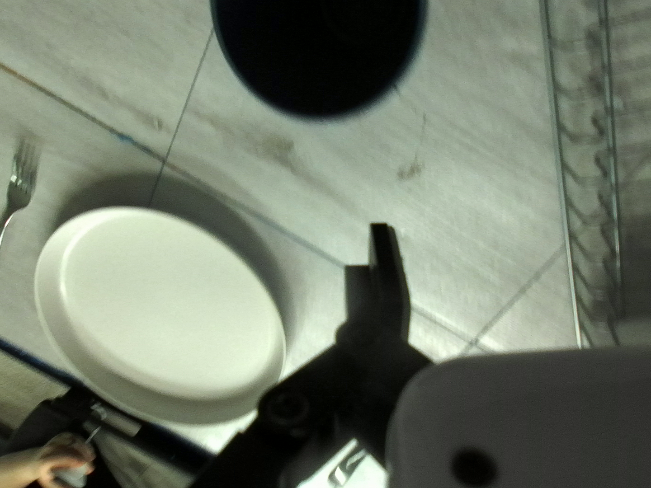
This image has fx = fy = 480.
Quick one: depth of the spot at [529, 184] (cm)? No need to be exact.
35

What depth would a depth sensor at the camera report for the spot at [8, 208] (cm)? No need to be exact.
46

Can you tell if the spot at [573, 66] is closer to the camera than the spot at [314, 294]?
Yes

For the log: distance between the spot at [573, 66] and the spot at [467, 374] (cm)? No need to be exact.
30

